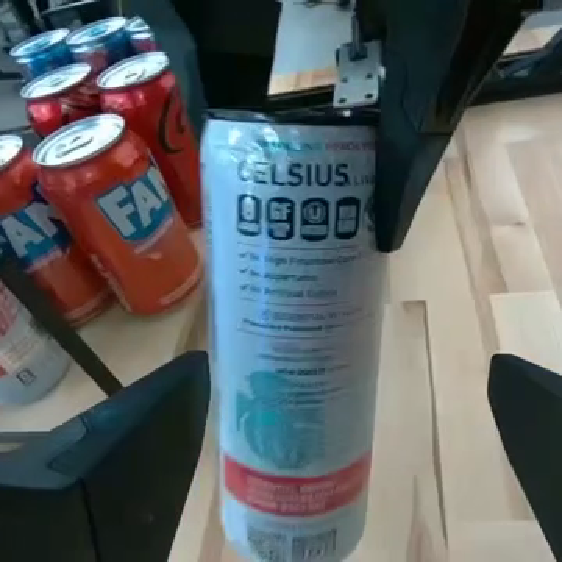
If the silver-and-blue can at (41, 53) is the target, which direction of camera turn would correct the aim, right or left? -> Left.
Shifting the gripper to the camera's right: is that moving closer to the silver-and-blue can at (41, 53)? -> No.
